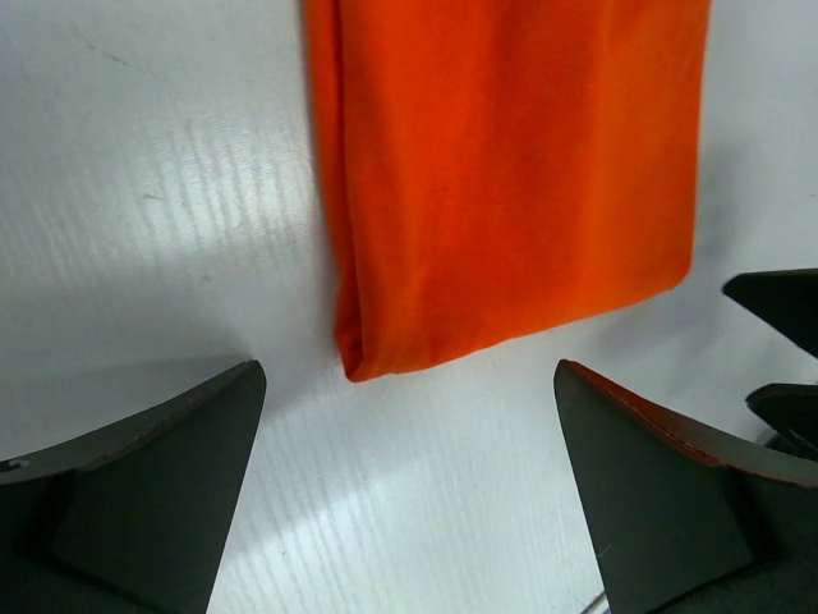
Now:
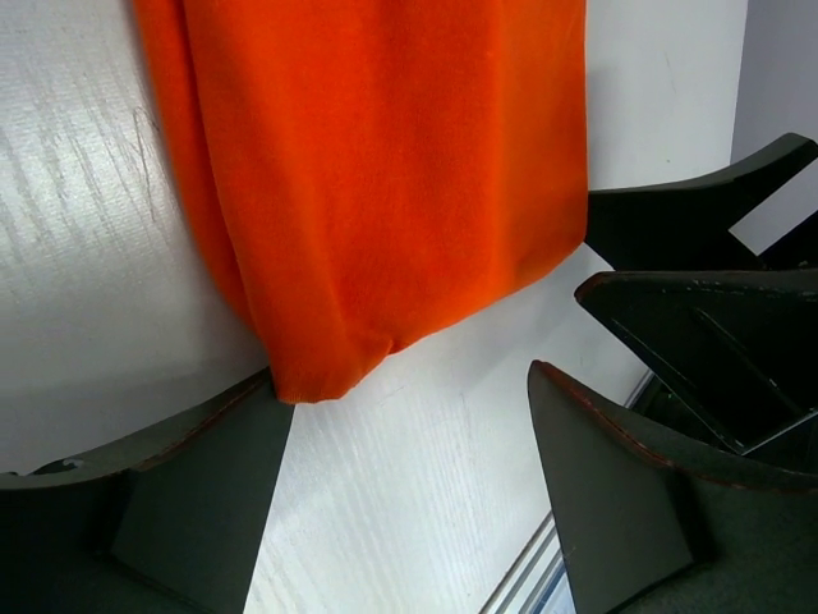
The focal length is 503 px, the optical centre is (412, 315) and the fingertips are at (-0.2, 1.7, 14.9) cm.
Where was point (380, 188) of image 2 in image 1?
[481, 199]
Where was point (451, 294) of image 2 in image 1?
[540, 300]
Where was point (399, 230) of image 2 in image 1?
[495, 237]
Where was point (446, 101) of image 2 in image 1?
[548, 127]
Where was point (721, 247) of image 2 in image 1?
out of view
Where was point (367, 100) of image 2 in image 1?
[477, 124]
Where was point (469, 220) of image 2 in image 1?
[563, 233]
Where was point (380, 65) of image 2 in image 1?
[491, 96]
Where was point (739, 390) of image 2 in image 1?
out of view
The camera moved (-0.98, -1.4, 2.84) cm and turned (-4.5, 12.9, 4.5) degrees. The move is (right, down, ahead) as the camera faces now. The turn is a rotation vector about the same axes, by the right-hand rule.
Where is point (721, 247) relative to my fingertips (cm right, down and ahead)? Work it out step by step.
In image 1: out of view, so can't triangulate
Depth ≈ 24.4 cm
Right of the camera ≈ 15.2 cm
Down from the camera ≈ -3.3 cm
From the fingertips = (right, down, depth) − fingertips = (15.2, -3.3, 24.4) − (-0.2, 1.7, 14.9) = (15.4, -5.0, 9.5) cm
Would closing now pinch that exact spot? no
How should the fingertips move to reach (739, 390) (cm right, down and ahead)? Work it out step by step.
In image 1: out of view, so can't triangulate
Depth ≈ 17.0 cm
Right of the camera ≈ 11.2 cm
Down from the camera ≈ 2.6 cm
From the fingertips = (right, down, depth) − fingertips = (11.2, 2.6, 17.0) − (-0.2, 1.7, 14.9) = (11.4, 0.9, 2.1) cm
Would closing now pinch that exact spot? no
